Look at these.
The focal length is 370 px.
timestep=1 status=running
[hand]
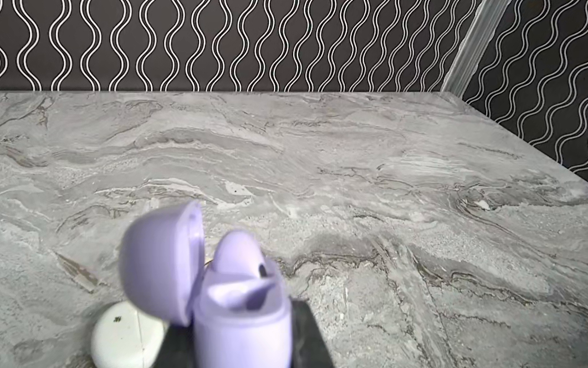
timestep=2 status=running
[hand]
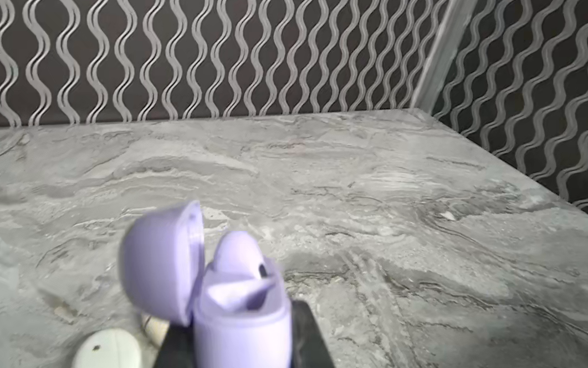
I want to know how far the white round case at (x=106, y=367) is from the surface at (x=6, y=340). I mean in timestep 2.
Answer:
8.8 centimetres
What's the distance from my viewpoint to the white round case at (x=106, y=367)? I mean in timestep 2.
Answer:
28.5 centimetres
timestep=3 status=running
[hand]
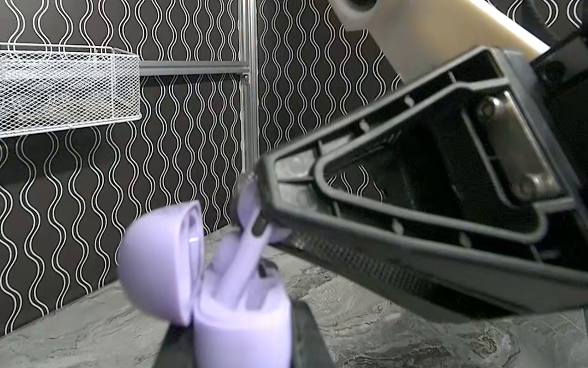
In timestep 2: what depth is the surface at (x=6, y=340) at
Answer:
29.1 centimetres
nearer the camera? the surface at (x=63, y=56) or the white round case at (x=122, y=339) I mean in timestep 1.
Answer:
The white round case at (x=122, y=339)
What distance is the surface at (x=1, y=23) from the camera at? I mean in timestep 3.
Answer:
51.9 centimetres
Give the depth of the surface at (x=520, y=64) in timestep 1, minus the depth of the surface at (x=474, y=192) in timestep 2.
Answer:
15.5 centimetres
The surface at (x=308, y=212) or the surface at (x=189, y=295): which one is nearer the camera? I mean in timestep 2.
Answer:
The surface at (x=189, y=295)
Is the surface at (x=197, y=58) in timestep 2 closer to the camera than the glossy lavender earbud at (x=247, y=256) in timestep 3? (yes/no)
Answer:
No
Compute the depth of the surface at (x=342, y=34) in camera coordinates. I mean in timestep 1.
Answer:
71.9 centimetres
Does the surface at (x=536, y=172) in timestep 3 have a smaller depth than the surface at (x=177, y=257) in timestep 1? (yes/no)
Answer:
No
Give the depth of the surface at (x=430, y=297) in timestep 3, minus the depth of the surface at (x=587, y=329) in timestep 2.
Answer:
-38.7 centimetres
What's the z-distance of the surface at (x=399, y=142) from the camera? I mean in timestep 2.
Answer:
77.2 centimetres
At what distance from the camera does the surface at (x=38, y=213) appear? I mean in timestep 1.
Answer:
33.6 centimetres
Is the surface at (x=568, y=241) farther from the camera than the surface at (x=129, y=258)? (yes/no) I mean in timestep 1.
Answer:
Yes
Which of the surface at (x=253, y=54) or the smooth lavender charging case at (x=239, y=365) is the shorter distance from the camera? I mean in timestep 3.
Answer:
The smooth lavender charging case at (x=239, y=365)
